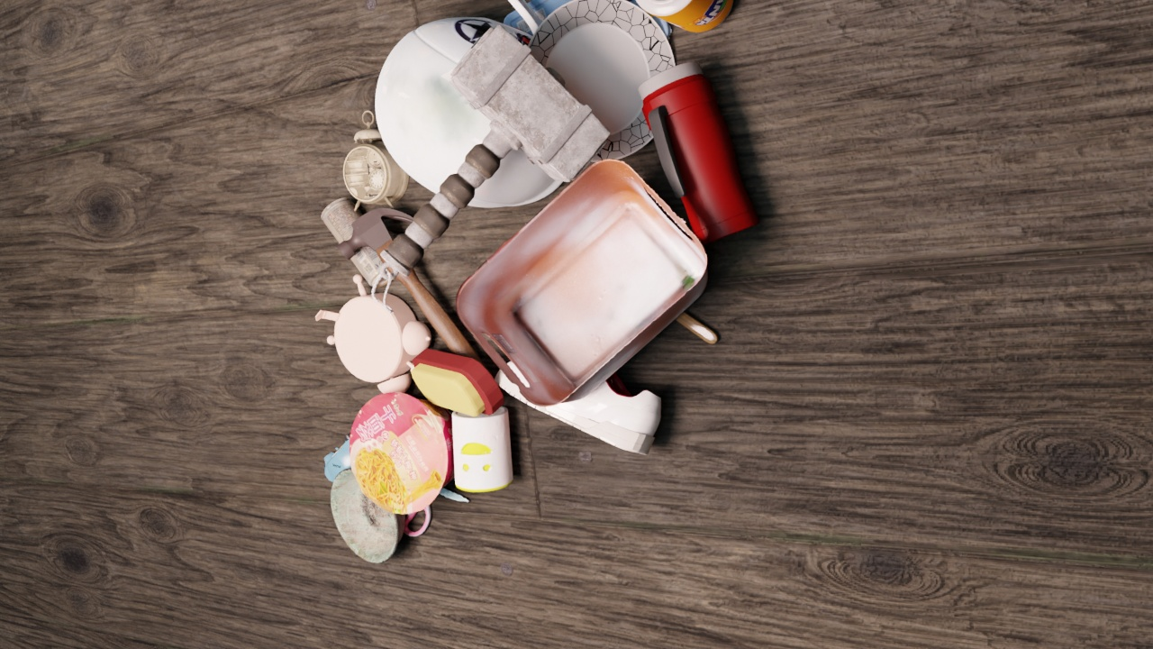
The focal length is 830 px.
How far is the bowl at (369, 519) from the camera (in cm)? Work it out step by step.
Opposite edges: (330, 489), (395, 552)
True size parallel to the image plane ≈ 14.2 cm
Size in pixels = √((395 − 330)² + (552 − 489)²) = 91 px
Distance = focal length × true size / size in pixels = 830 × 14.2 / 91 = 129.5 cm
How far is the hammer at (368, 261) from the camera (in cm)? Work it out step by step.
Opposite edges: (381, 207), (475, 359)
True size parallel to the image plane ≈ 25.6 cm
Size in pixels = √((475 − 381)² + (359 − 207)²) = 179 px
Distance = focal length × true size / size in pixels = 830 × 25.6 / 179 = 118.7 cm
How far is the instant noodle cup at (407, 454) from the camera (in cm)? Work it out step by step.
Opposite edges: (400, 393), (400, 515)
True size parallel to the image plane ≈ 18.1 cm
Size in pixels = 515 − 393 = 122 px
Distance = focal length × true size / size in pixels = 830 × 18.1 / 122 = 123.1 cm
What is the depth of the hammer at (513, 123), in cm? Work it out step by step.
Opposite edges: (568, 92), (385, 277)
True size parallel to the image plane ≈ 29.2 cm
Size in pixels = √((568 − 385)² + (277 − 92)²) = 260 px
Distance = focal length × true size / size in pixels = 830 × 29.2 / 260 = 93.2 cm
